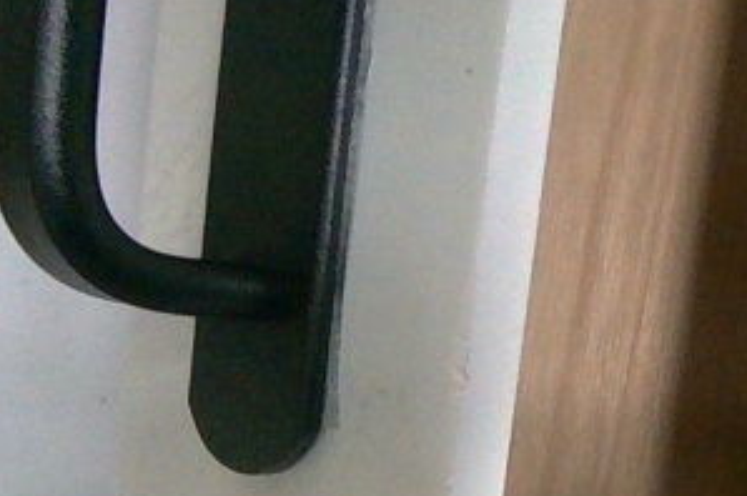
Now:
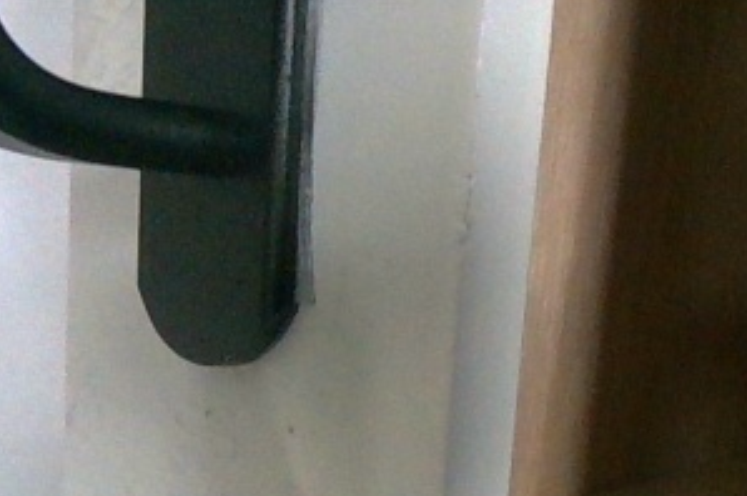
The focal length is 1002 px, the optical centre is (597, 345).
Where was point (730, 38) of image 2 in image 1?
out of view
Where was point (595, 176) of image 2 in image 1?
[674, 303]
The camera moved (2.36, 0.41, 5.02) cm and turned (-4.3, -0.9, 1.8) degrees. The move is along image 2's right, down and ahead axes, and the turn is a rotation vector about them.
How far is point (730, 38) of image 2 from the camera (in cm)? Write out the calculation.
Match in image 1: out of view, so can't triangulate
Depth ≈ 23.4 cm
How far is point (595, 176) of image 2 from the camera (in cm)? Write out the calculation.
Match in image 1: (674, 303)
Lens distortion: small
Without the rotation = (674, 303) rotated by (4.3, 0.9, -1.8) degrees = (688, 225)
Shift in x = 688 − 595 = 93 px
Pixels from centre = 688 − 597 = 91 px
Depth = (focal length × move right − pixels from centre × move ahead) / shift = (1002 × 2.36 − 91 × 5.02) / 93 = (2364.72 − 456.82) / 93 = 1907.9 / 93 = 20.5 cm
